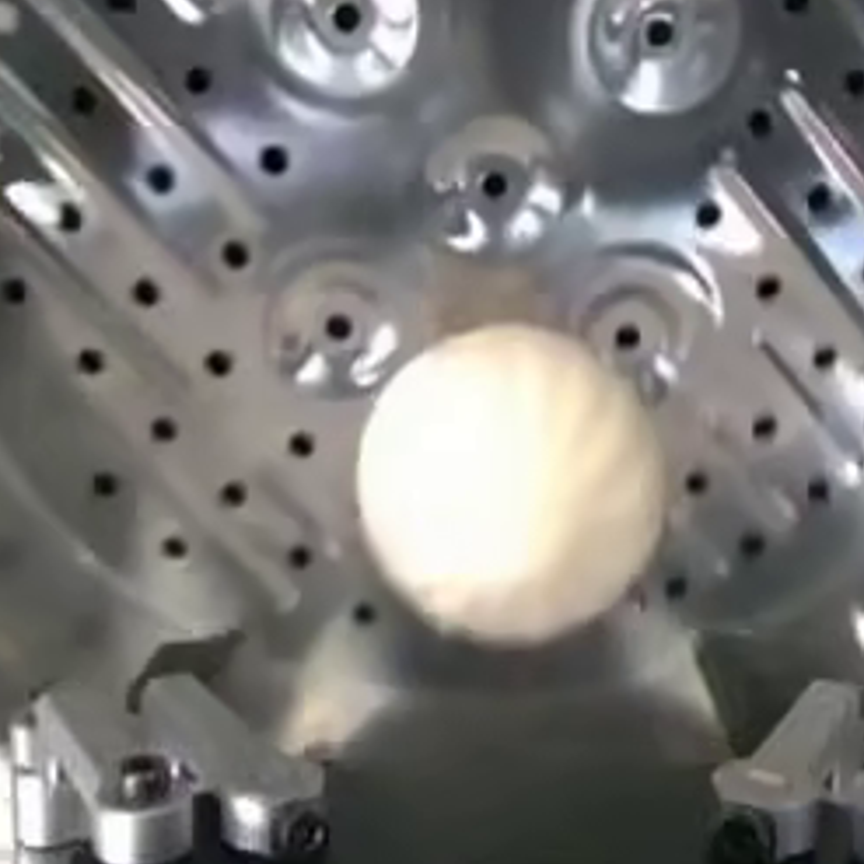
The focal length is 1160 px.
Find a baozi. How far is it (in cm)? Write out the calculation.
Location: (498, 477)
Endpoints: (399, 373), (622, 596)
Size in the image = √((622 - 399)² + (596 - 373)²) = 315 px
Real size ≈ 7.6 cm
Depth = focal length · real size / size in the image = 1160 · 7.6 / 315 = 28.0 cm
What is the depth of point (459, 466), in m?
0.270
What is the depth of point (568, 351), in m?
0.280
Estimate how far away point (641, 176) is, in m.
0.281
